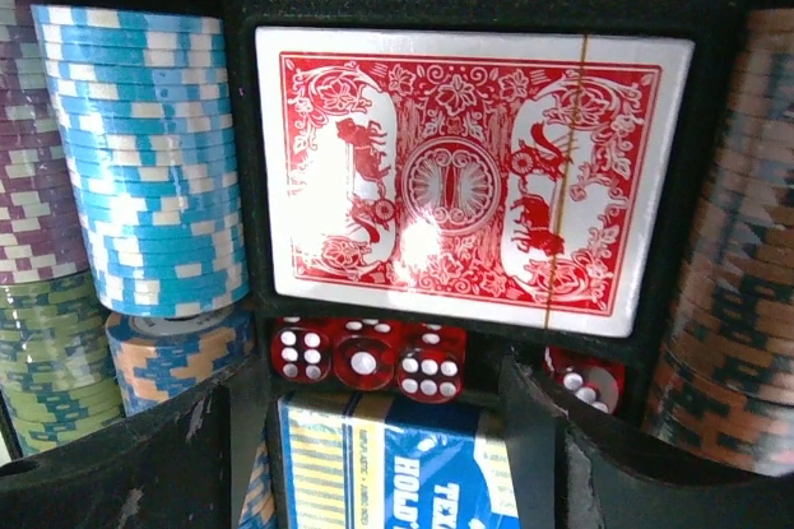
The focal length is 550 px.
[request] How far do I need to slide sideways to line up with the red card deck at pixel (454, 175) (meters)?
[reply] 0.017 m right
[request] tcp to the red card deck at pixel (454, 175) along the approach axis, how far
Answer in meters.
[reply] approximately 0.019 m
